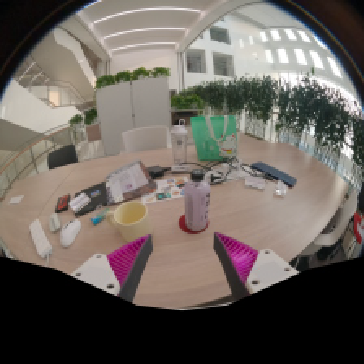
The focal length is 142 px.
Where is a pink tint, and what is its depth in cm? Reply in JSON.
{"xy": [195, 204], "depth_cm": 31.7}
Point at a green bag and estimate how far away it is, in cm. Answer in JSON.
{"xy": [215, 135], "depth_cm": 75.3}
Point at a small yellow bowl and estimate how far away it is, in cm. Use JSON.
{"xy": [130, 215], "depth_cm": 39.4}
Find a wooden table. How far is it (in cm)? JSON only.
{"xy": [179, 268], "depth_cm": 28.6}
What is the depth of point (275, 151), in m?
1.027
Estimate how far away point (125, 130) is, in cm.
279.9
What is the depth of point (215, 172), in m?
0.666
